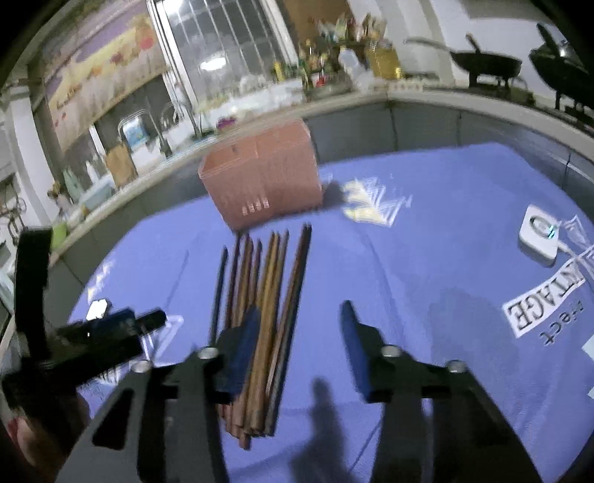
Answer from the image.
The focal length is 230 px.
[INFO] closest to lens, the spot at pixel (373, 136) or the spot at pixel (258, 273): The spot at pixel (258, 273)
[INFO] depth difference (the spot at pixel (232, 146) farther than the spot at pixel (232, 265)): 5.9 cm
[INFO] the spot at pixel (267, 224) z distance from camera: 33.0 cm
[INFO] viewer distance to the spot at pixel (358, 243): 24.8 cm
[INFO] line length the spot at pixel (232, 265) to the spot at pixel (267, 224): 8.6 cm
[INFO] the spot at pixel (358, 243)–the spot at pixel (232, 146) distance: 26.0 cm
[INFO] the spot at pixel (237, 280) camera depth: 26.2 cm
